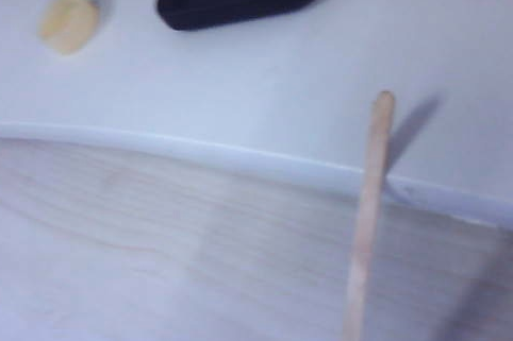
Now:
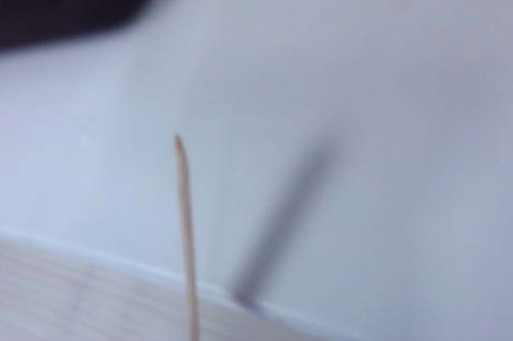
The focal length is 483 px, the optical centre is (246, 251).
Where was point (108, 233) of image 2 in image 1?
[280, 142]
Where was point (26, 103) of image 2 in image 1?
[216, 57]
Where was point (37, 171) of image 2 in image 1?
[225, 104]
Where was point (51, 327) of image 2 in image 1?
[203, 240]
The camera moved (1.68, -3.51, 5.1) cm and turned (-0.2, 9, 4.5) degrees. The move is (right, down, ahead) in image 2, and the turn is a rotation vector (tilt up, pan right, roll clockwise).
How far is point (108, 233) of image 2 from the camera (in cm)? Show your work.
Match in image 1: (280, 142)
Lens distortion: small
Without the rotation = (280, 142) rotated by (0.2, -9, -4.5) degrees = (195, 141)
Shift in y = 141 - 233 = -92 px
Pixels from centre = 141 - 251 = -110 px
Depth = (focal length · move down - pixels from centre · move ahead) / shift = (483 · (-3.51) - (-110) · 5.1) / (-92) = (-1695.33 - (-561)) / (-92) = -1134.33 / (-92) = 12.3 cm
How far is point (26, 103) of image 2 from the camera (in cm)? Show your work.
Match in image 1: (216, 57)
Lens distortion: small
Without the rotation = (216, 57) rotated by (0.2, -9, -4.5) degrees = (123, 56)
Shift in x = 123 - 26 = 97 px
Pixels from centre = 123 - 246 = -123 px
Depth = (focal length · move right - pixels from centre · move ahead) / shift = (483 · 1.68 - (-123) · 5.1) / 97 = (811.44 - (-627.3)) / 97 = 1438.74 / 97 = 14.8 cm
